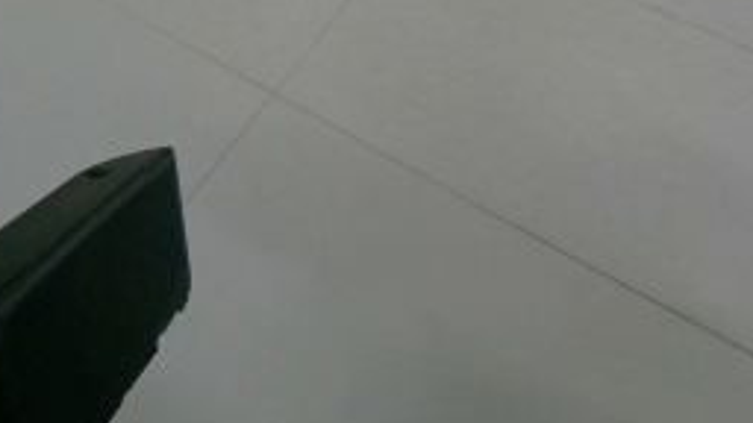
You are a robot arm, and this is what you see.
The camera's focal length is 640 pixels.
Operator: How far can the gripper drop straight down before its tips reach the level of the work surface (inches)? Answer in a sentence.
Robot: The tool tip's height over the work surface is 3.0 inches.
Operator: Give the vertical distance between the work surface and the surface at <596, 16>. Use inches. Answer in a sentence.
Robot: The surface at <596, 16> is 0.0 inches above the work surface.
